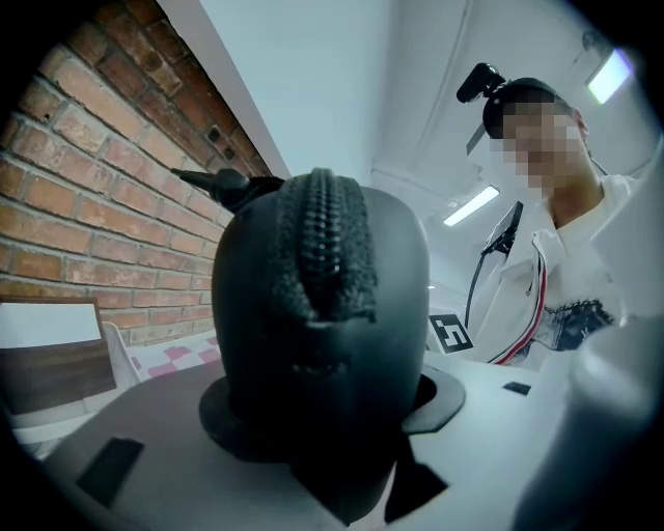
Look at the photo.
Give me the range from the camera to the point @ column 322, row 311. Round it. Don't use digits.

Five centimetres.

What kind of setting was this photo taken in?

It is an indoor room with a brick-patterned wall and a white ceiling.

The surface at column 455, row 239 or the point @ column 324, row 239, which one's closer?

The point @ column 324, row 239.

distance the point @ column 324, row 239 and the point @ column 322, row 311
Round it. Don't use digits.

Two centimetres.

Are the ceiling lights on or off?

The ceiling lights are on.

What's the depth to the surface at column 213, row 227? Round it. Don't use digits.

Forty-two centimetres.

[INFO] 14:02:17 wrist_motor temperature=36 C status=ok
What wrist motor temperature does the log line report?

36 C

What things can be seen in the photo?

A large black object with a ribbed strip, a person in white clothing and a dark cap, a brick-patterned wall, ceiling lights, and a black-and-white square marker are in view.

